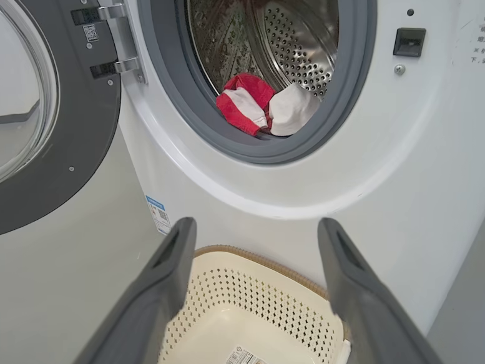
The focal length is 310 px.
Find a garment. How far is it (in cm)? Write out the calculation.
Pixel: (295, 103)
Opposite edges: (270, 129), (308, 91)
Apparent size = √((308 − 270)² + (129 − 91)²) = 54 px
True size ≈ 7.4 cm
Distance = focal length × true size / apparent size = 310 × 7.4 / 54 = 42.5 cm
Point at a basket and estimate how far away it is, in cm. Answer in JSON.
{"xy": [256, 344], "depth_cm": 51.9}
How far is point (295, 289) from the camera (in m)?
0.462
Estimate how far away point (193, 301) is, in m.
0.539
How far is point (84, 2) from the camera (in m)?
0.393
